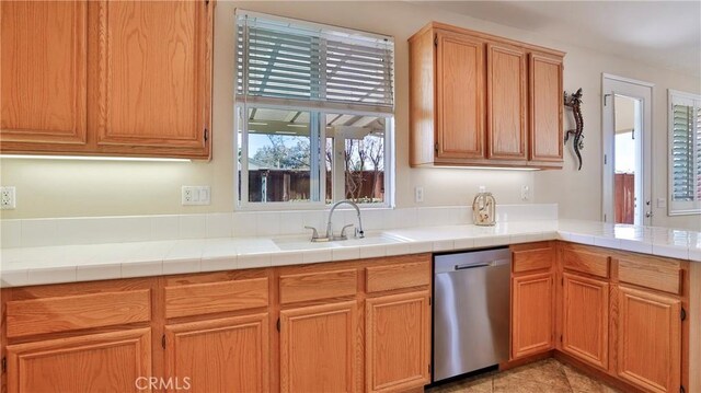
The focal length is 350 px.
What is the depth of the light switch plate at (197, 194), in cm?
209.6
